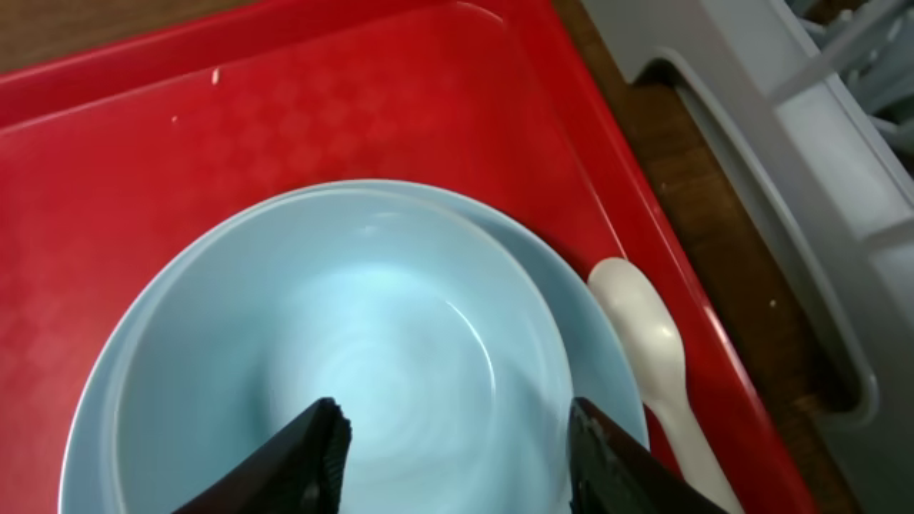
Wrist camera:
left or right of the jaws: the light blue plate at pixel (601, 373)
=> right
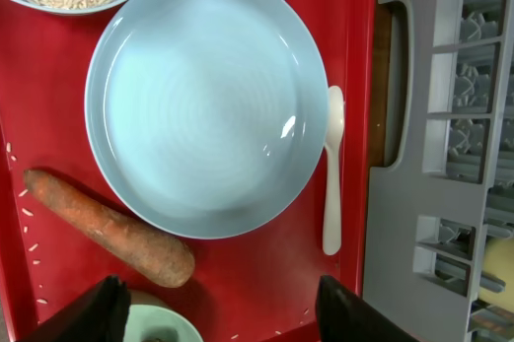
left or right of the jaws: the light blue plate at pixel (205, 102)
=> left
